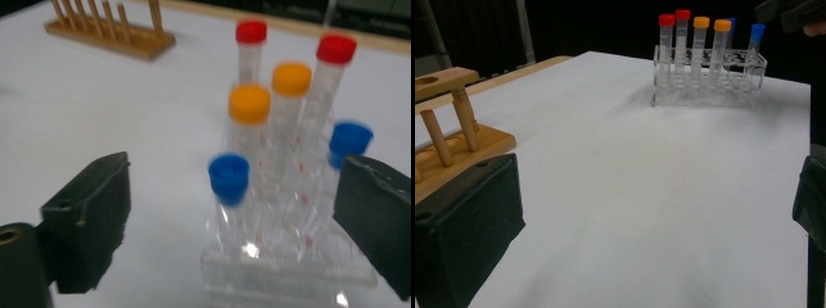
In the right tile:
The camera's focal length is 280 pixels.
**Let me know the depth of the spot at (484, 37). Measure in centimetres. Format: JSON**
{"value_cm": 225.3}

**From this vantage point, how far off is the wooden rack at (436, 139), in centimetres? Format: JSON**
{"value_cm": 26.2}

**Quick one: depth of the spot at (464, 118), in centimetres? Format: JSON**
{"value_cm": 28.0}

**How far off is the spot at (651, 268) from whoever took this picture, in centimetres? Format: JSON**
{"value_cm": 19.7}

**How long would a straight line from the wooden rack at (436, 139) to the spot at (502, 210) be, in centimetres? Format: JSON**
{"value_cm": 23.1}

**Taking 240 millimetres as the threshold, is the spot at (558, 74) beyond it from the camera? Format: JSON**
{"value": true}

